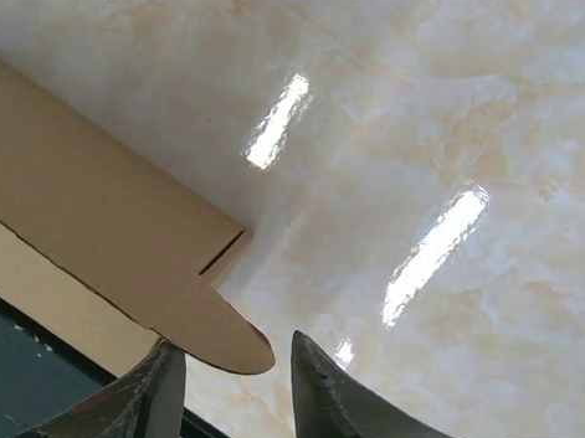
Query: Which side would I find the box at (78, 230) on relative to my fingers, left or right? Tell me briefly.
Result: Left, I think.
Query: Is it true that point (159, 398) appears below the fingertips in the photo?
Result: Yes.
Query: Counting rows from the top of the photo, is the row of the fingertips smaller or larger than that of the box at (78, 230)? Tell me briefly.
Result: The row number is larger for the fingertips.
